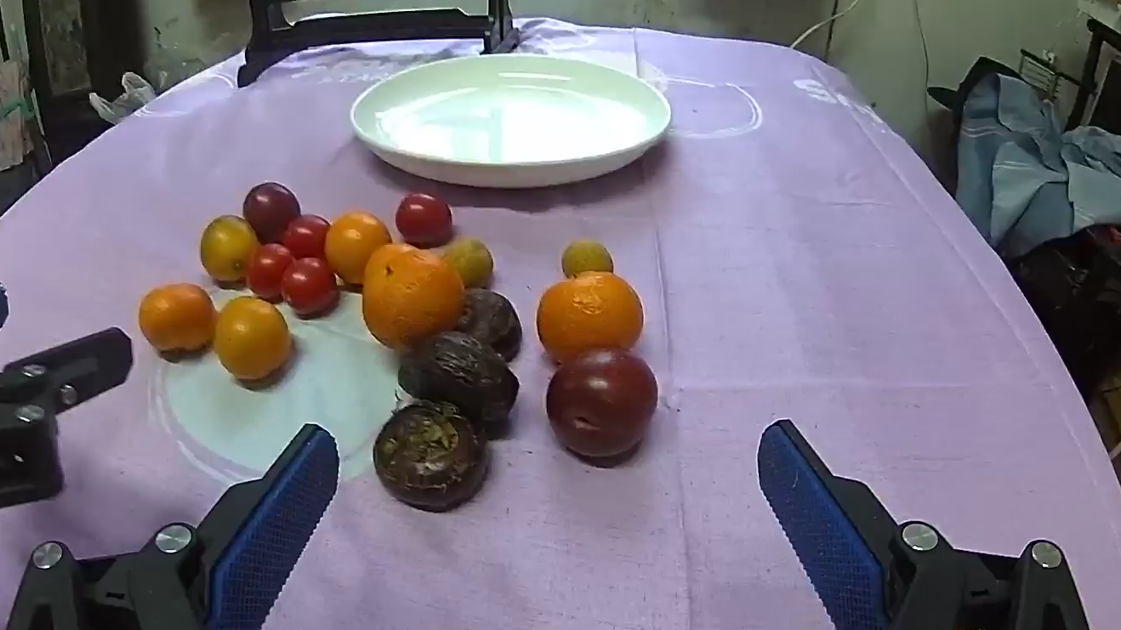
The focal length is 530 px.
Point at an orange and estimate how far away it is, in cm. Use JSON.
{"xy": [592, 309], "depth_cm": 20.9}
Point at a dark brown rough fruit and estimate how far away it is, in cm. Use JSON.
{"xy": [431, 458], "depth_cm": 16.9}
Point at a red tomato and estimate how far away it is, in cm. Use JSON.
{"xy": [309, 281], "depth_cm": 24.3}
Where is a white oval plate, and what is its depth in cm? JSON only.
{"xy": [493, 121], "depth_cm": 42.8}
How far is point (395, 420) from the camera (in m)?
0.18
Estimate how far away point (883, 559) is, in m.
0.06
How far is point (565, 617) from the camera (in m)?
0.14
